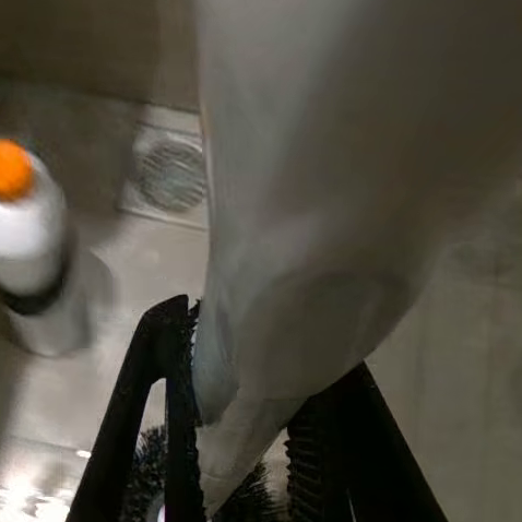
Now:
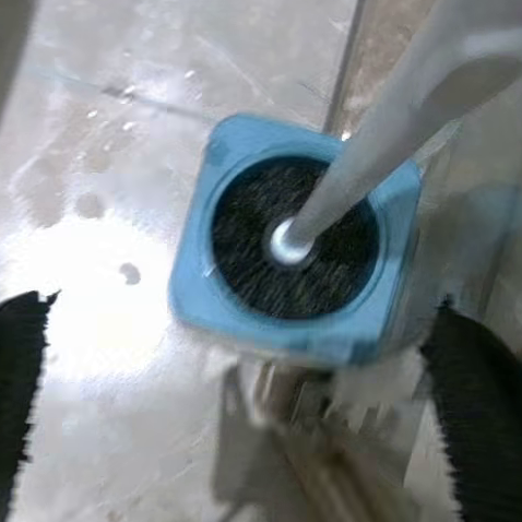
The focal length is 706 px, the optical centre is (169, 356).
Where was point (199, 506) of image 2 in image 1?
out of view
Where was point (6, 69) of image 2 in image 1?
out of view
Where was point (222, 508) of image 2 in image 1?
out of view
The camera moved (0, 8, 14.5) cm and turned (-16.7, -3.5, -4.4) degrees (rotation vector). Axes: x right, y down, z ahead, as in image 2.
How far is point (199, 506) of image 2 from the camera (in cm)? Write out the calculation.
Same point in image 1: out of view, so can't triangulate
Depth ~ 52.3 cm
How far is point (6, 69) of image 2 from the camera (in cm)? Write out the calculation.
Same point in image 1: out of view, so can't triangulate
Depth ~ 50.1 cm
